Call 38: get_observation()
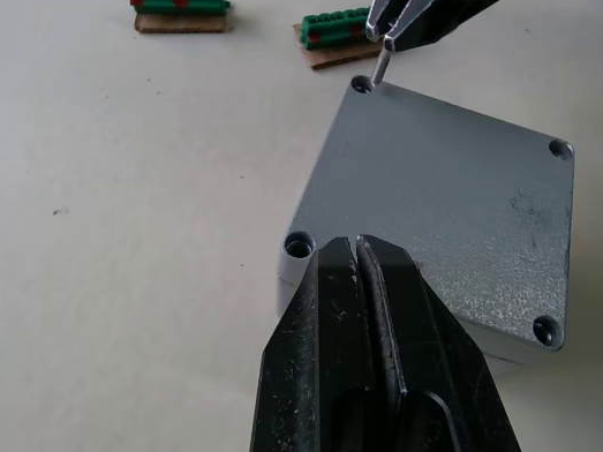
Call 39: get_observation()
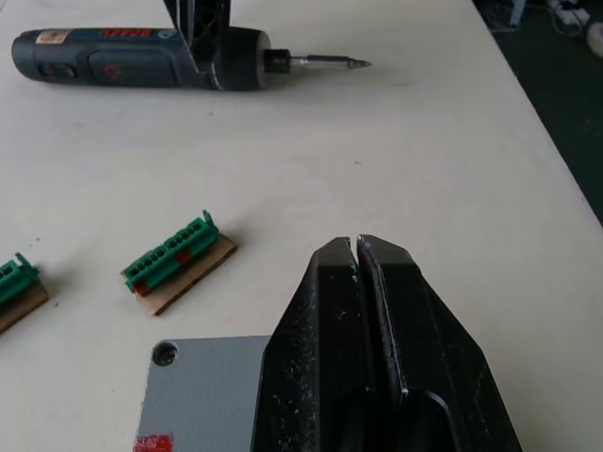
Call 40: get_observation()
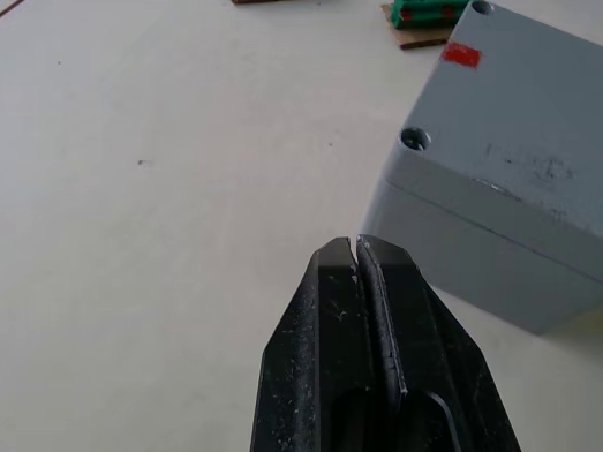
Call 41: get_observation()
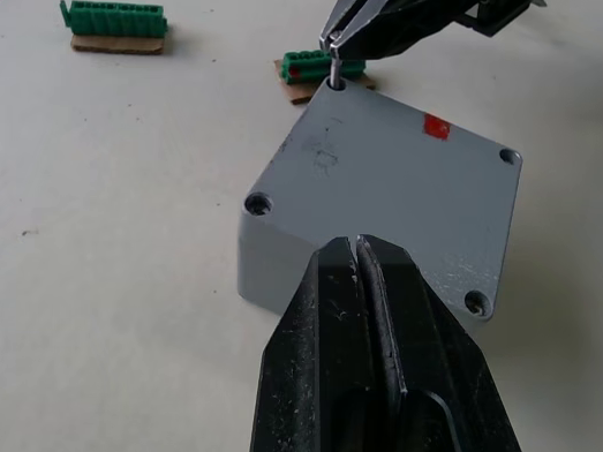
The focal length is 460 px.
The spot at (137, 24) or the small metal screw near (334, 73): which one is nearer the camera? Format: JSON {"estimate": "small metal screw near (334, 73)"}
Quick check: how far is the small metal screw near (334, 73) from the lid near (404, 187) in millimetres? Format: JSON {"estimate_mm": 51}
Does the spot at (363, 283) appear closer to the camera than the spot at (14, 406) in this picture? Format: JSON {"estimate": true}
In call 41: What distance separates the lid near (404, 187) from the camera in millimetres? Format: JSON {"estimate_mm": 140}
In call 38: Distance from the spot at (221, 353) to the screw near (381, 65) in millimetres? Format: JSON {"estimate_mm": 110}
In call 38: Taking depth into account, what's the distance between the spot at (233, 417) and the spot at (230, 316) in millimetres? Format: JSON {"estimate_mm": 34}
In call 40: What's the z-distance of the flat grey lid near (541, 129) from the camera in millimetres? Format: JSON {"estimate_mm": 122}
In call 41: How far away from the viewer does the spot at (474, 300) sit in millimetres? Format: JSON {"estimate_mm": 126}
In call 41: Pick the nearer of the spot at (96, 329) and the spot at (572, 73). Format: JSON {"estimate": "spot at (96, 329)"}
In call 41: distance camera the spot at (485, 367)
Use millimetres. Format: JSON {"estimate_mm": 64}
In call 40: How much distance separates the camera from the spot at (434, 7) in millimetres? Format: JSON {"estimate_mm": 214}
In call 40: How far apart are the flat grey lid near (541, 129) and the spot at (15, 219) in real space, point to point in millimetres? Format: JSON {"estimate_mm": 169}
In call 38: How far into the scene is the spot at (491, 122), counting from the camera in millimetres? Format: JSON {"estimate_mm": 145}
